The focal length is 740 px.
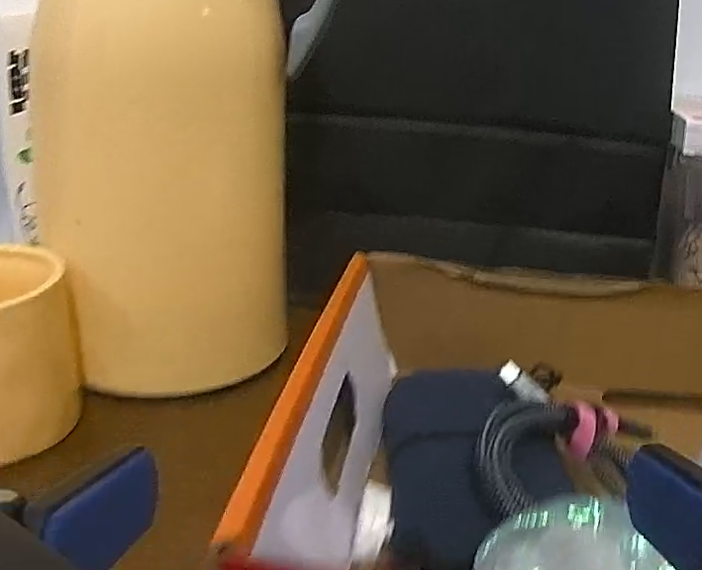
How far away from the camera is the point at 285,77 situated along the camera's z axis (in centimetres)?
37.2

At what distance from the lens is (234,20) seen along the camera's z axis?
33.2cm

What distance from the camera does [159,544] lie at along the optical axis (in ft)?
0.87

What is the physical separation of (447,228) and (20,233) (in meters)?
0.28

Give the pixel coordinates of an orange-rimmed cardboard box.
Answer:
(290,401)

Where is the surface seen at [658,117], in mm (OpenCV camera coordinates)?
(189, -104, 421)

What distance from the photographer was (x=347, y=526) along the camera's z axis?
0.842ft

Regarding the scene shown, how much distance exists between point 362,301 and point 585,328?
0.379 feet

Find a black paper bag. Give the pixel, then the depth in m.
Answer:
[488,45], 0.435 m

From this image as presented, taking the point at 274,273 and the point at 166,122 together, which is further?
the point at 274,273

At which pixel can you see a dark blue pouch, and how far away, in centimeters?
(439, 460), 27.8 centimeters

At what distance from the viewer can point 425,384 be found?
333 millimetres

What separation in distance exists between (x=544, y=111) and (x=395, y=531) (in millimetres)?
290

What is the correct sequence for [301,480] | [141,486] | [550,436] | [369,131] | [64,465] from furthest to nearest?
[369,131] > [64,465] > [550,436] > [301,480] > [141,486]

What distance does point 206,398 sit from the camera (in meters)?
0.37

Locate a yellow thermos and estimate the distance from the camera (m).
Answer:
(161, 163), 0.334 m

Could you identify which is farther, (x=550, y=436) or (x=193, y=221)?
(x=193, y=221)

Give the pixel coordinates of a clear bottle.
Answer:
(572, 544)

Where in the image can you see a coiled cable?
[523,427]

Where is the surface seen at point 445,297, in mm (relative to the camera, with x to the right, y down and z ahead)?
(47, 6, 369)

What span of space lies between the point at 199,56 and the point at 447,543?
0.23m

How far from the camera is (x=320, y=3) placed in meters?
0.34

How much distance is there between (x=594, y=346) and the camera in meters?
0.37
